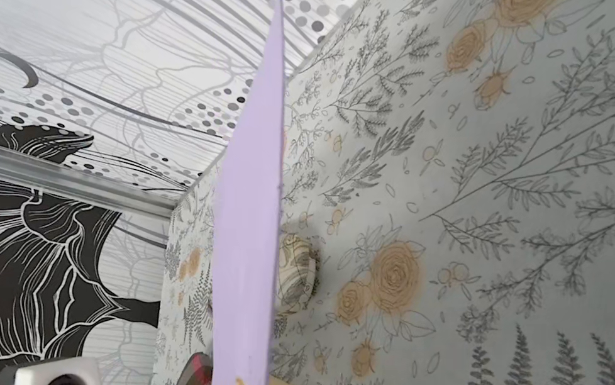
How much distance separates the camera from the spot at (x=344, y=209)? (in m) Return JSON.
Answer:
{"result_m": 0.338}
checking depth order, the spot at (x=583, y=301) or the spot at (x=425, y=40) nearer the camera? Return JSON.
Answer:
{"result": "spot at (x=583, y=301)"}
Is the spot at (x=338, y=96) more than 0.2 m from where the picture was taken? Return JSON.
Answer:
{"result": true}
